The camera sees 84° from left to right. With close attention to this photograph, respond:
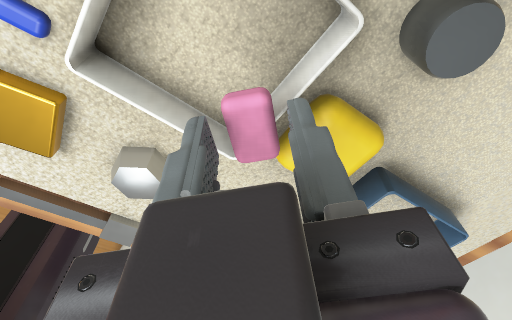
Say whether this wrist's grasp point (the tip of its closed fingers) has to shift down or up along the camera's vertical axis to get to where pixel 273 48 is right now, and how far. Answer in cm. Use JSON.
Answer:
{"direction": "up", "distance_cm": 6.2}

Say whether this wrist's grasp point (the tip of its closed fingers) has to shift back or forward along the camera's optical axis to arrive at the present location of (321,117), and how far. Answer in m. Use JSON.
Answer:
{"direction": "forward", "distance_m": 0.055}

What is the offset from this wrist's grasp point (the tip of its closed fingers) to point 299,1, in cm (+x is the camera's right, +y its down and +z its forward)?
(3.1, -8.5, 2.7)

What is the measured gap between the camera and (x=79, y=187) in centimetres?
28.3

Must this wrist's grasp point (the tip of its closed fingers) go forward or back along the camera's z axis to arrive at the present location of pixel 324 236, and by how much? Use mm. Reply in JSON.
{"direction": "back", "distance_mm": 87}

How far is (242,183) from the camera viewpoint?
0.287 m

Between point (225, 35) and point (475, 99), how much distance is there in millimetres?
207

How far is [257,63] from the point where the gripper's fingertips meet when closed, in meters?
0.075

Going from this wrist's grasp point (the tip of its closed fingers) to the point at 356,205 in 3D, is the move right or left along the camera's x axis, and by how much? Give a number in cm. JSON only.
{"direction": "right", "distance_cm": 3.3}

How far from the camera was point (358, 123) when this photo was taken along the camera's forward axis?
21.9 cm

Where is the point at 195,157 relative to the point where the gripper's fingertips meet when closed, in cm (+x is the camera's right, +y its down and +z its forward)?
(-2.3, 1.6, -3.5)

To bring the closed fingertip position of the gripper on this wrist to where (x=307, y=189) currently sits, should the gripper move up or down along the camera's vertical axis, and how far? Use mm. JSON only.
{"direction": "down", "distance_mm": 27}

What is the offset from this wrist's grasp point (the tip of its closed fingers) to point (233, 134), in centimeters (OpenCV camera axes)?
(-1.0, 0.3, 0.3)

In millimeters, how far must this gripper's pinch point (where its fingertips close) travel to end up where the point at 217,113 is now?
86

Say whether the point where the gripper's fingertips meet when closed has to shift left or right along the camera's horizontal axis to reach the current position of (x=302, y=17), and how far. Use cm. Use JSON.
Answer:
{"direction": "right", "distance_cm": 3.4}

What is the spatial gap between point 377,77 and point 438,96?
57 millimetres

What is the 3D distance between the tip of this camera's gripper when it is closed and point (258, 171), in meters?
0.123

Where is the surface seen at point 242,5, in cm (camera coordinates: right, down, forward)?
(-0.9, -10.0, 18.5)

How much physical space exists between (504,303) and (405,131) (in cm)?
86.5

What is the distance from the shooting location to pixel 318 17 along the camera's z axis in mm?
191
